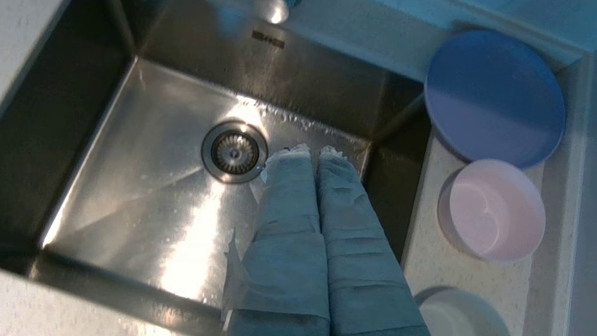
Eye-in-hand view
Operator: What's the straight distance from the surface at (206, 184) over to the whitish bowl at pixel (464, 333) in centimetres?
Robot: ~46.0 cm
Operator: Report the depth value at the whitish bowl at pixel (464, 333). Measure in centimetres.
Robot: ~44.7 cm
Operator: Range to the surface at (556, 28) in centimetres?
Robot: ~59.3 cm
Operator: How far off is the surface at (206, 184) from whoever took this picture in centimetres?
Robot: ~68.8 cm
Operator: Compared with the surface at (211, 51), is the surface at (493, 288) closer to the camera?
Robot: yes
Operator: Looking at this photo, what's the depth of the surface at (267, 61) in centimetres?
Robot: ~63.0 cm
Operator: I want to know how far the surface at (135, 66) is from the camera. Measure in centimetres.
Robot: ~71.3 cm
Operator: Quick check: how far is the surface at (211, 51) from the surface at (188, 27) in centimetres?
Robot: ~5.4 cm
